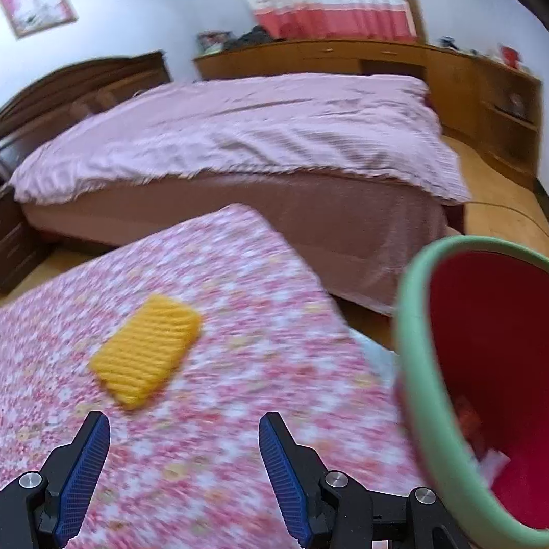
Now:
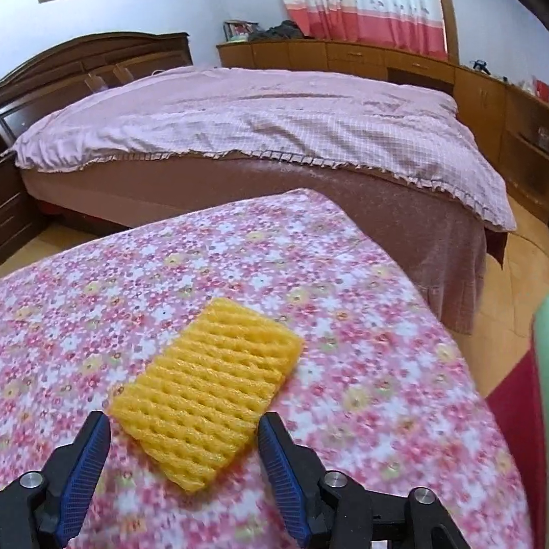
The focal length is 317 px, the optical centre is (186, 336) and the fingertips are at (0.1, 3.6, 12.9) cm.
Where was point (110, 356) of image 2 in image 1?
[92, 338]
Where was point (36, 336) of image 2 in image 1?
[45, 334]
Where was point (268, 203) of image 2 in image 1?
[204, 221]
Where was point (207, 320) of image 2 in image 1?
[145, 308]
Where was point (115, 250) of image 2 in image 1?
[96, 270]
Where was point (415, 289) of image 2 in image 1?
[302, 267]
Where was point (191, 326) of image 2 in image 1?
[135, 312]
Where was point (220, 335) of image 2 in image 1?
[152, 316]
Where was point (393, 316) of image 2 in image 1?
[274, 289]
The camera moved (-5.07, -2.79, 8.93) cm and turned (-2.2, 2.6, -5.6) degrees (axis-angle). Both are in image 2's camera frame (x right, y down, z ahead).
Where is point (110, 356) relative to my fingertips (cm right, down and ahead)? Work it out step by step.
Match in image 1: (92, 338)
Lens distortion: small
Corrected for the turn = (92, 338) rotated by (2.2, -2.6, 5.6) degrees = (77, 316)
Shift in y = 316 − 356 = -40 px
Pixels from centre = 316 − 336 = -20 px
Depth = (focal length × move down − pixels from centre × move ahead) ÷ shift = (317 × (-2.79) − (-20) × 8.93) ÷ (-40) = (-884.43 − (-178.6)) ÷ (-40) = -705.83 ÷ (-40) = 17.6 cm
Right of the camera = (x − centre x) × depth ÷ focal length = (110 − 186) × 17.6 ÷ 317 = -4.2 cm
Down from the camera = (y − centre y) × depth ÷ focal length = (356 − 336) × 17.6 ÷ 317 = 1.1 cm
From the fingertips = (right, down, depth) − fingertips = (-4.2, 1.1, 17.6) − (0.1, 3.6, 12.9) = (-4.3, -2.5, 4.7) cm
If I closed now, would that point be between the fingertips? no
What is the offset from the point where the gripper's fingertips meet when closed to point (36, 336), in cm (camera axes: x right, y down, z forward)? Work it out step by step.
Match in image 1: (45, 334)
Lens distortion: too large to triangulate
Depth by eye ≈ 19.9 cm
Right of the camera ≈ -10.3 cm
Down from the camera ≈ 0.0 cm
From the fingertips = (right, down, depth) − fingertips = (-10.3, 0.0, 19.9) − (0.1, 3.6, 12.9) = (-10.4, -3.6, 7.0) cm
If I closed now, would that point be between the fingertips? no
